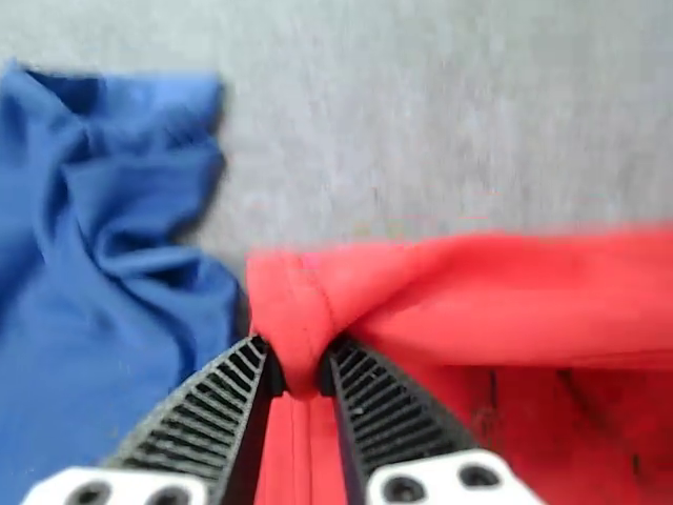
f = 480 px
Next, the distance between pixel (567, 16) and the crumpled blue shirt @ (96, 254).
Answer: Approx. 10.1 in
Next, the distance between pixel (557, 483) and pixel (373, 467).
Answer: Approx. 4.8 in
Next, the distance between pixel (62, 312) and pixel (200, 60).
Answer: Approx. 6.0 in
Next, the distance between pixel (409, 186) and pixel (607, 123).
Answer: Approx. 3.7 in
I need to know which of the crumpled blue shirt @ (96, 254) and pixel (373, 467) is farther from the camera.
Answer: The crumpled blue shirt @ (96, 254)
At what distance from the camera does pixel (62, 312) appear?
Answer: Approx. 8.8 in
